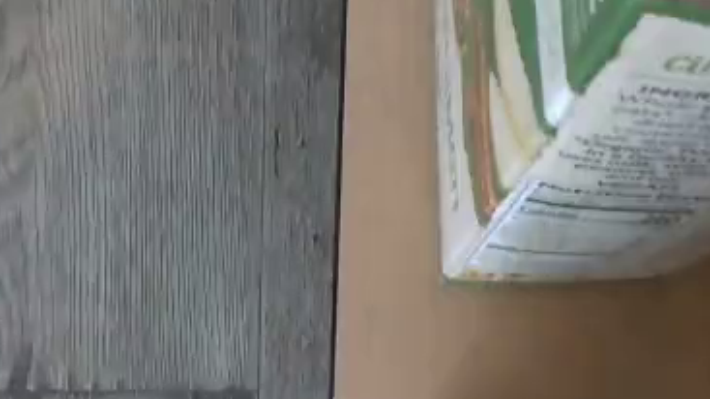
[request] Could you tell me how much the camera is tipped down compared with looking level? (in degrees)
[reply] 77°
